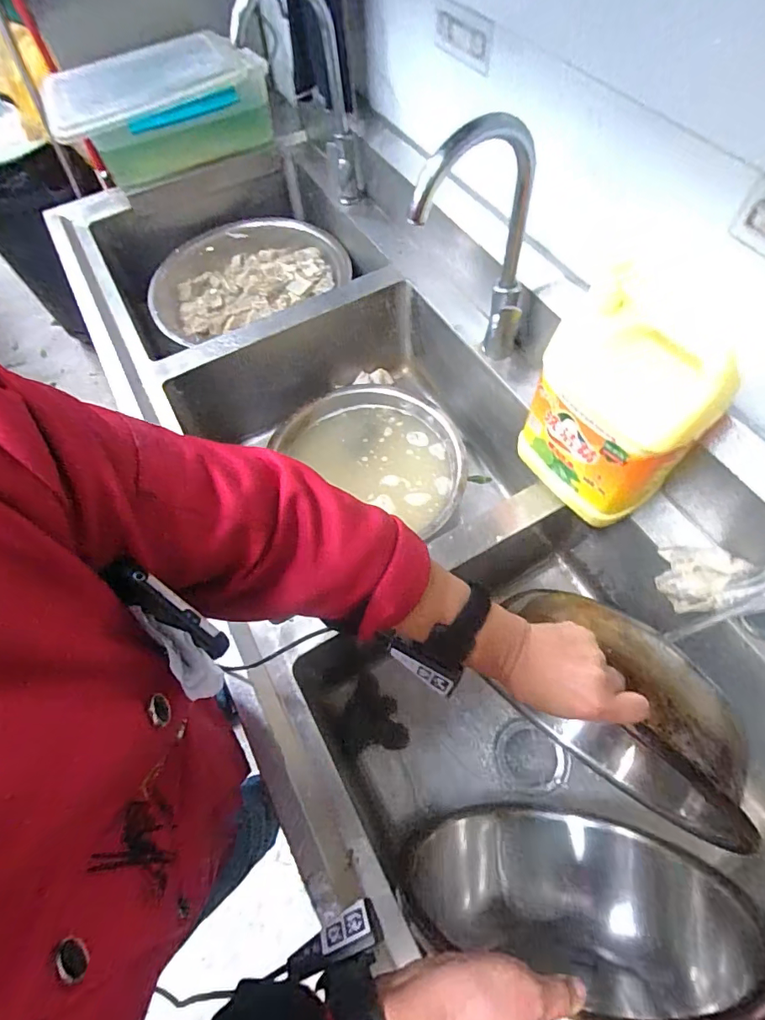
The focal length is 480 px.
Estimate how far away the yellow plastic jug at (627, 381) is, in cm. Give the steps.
Opposite edges: (700, 306), (543, 484)
True size ≈ 29.5 cm
Size in the image = sqrt((700 - 543)^2 + (484 - 306)^2) = 237 px
Distance = focal length * true size / size in the image = 480 * 29.5 / 237 = 59.7 cm
